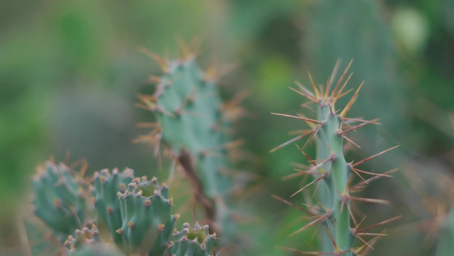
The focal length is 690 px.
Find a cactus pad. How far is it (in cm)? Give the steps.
Position in the image: (59, 199)
Edge pixels: (49, 161), (68, 234)
Apparent size = sqrt((68 - 49)^2 + (234 - 161)^2) = 75 px
Actual size: about 4.6 cm
Distance from the camera = focal length * actual size / apparent size = 690 * 4.6 / 75 = 42.3 cm
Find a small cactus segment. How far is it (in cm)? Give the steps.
Position in the image: (334, 170)
Edge pixels: (337, 63), (343, 254)
Apparent size = sqrt((343 - 337)^2 + (254 - 63)^2) = 191 px
Actual size: about 9.8 cm
Distance from the camera = focal length * actual size / apparent size = 690 * 9.8 / 191 = 35.4 cm
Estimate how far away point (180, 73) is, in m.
0.45
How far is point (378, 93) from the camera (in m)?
0.51
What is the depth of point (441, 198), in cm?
49.9
